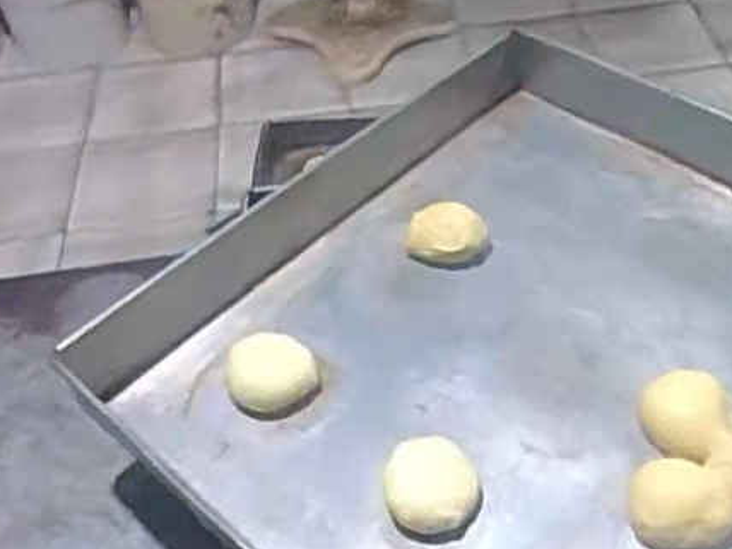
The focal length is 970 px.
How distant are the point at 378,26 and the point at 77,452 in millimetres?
1729

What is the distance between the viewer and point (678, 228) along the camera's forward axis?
69.8 cm

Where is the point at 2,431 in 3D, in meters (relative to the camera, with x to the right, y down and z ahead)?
(-0.264, 0.114, 0.738)

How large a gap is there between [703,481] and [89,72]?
2.195 m

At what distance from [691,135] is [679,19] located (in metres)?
1.744

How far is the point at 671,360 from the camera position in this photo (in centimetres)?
63.5

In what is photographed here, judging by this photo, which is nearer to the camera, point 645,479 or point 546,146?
point 645,479

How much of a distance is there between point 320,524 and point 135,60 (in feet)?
6.607

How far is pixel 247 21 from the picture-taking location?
7.256 ft

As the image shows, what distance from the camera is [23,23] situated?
2490 mm

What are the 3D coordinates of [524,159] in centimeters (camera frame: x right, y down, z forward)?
(12.8, -9.3, 77.4)

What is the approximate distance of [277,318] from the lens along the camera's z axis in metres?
0.706

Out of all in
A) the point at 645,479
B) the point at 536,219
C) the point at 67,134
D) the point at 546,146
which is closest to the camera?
the point at 645,479

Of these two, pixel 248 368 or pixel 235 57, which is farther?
pixel 235 57

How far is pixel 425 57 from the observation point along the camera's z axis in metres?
2.174

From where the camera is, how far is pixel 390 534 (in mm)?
565

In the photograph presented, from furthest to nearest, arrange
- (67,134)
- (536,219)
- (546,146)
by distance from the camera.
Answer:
(67,134) > (546,146) > (536,219)

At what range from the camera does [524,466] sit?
0.576m

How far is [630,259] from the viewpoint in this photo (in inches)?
27.04

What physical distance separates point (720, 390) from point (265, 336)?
29.6 centimetres

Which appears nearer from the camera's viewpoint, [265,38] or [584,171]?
[584,171]

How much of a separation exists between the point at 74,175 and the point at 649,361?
81.39 inches

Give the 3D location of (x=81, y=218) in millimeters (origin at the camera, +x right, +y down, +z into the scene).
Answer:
(-695, -140, 2440)
